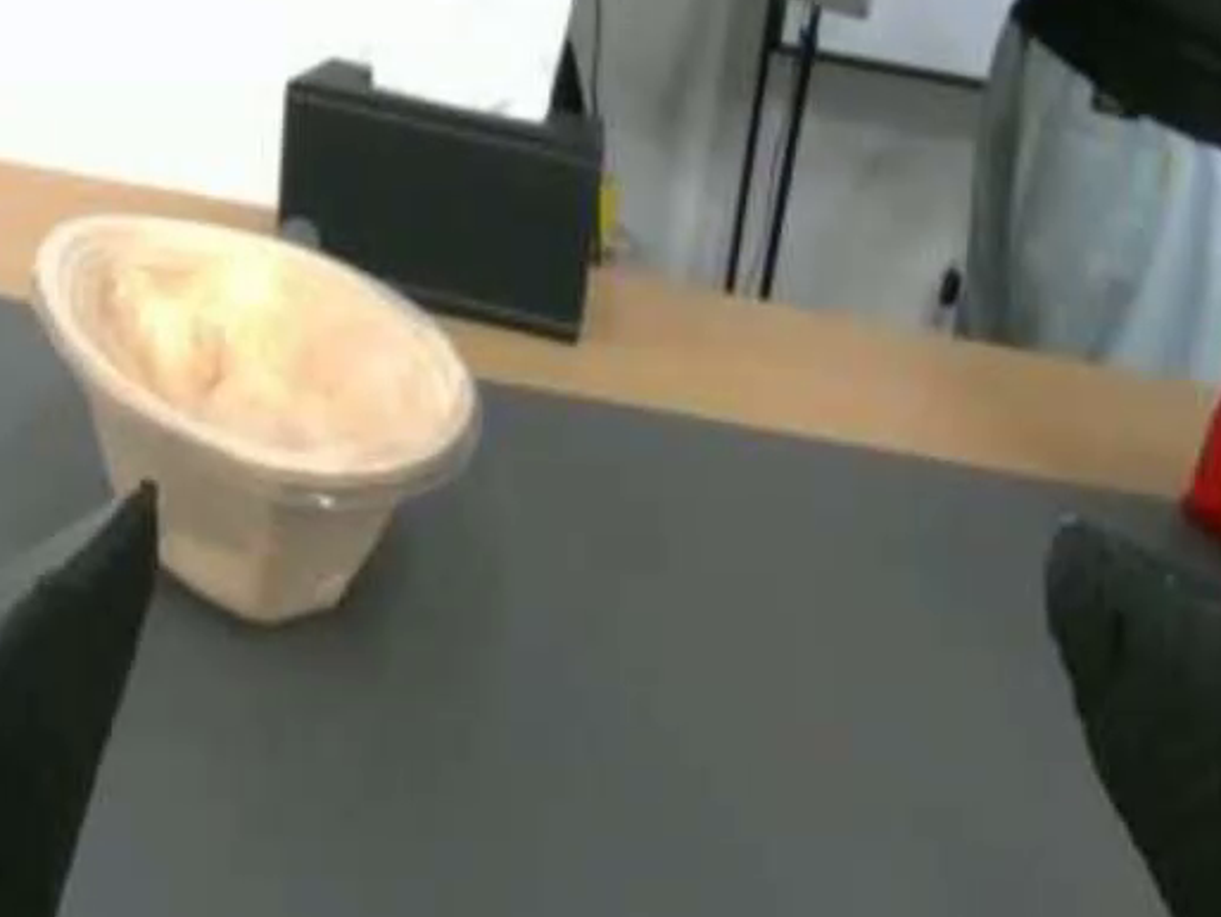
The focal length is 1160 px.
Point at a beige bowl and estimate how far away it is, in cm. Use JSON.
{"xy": [262, 381], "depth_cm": 49.7}
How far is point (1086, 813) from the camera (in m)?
0.410
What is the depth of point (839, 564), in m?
0.541
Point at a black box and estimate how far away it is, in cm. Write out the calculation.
Position in the image: (466, 207)
Opposite edges: (282, 161), (595, 233)
Apparent size = sqrt((595 - 282)^2 + (233 - 161)^2) = 321 px
Real size: about 19.8 cm
Depth = focal length * real size / apparent size = 1160 * 19.8 / 321 = 71.6 cm
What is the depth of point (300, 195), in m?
0.726
